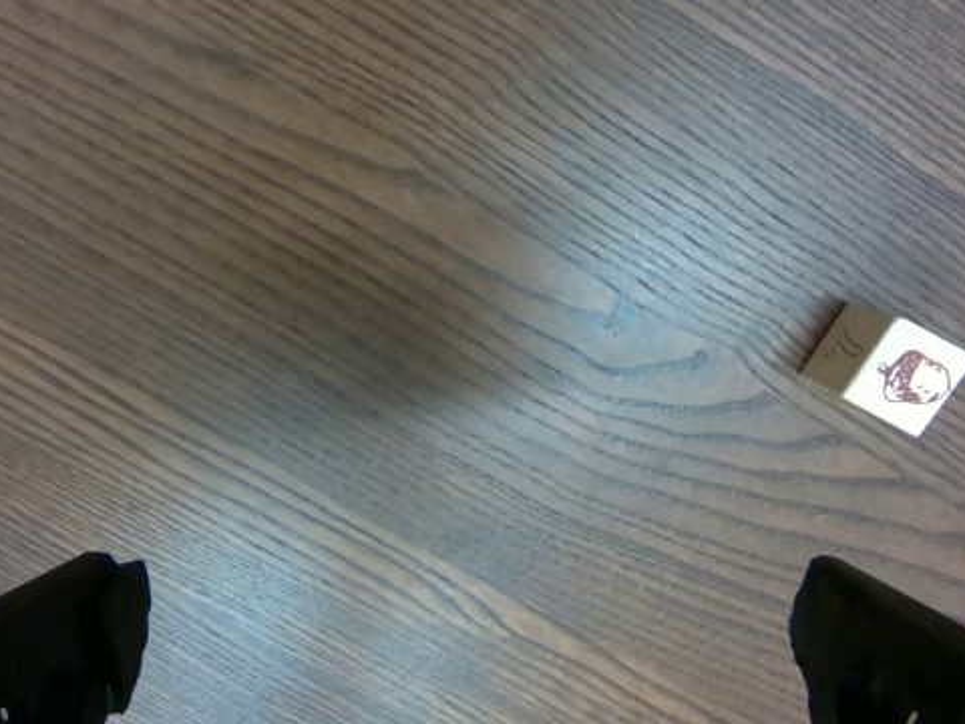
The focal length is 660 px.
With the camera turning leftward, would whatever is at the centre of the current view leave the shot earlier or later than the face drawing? Later.
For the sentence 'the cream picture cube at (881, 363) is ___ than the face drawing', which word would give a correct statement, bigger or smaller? Bigger.
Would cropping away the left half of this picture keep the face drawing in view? Yes.
